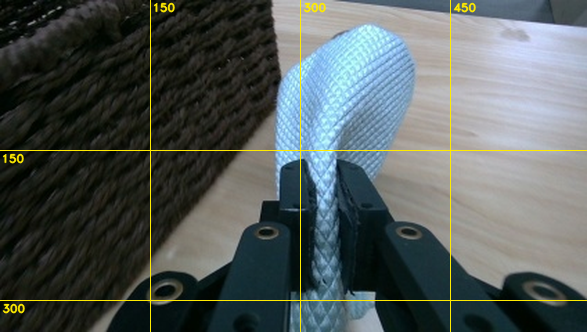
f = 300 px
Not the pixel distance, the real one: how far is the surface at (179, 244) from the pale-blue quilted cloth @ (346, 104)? 138 millimetres
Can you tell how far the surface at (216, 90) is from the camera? 182 millimetres
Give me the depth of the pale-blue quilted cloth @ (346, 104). 98 millimetres
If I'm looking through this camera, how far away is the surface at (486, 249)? 169 millimetres
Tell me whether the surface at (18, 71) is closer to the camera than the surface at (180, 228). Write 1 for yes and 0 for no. 1
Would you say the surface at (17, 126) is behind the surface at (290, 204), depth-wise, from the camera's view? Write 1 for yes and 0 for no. 1
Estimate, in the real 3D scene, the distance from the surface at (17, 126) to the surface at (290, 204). 100 millimetres
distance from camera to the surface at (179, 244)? 182 millimetres
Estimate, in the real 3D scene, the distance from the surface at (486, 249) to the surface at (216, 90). 182 millimetres
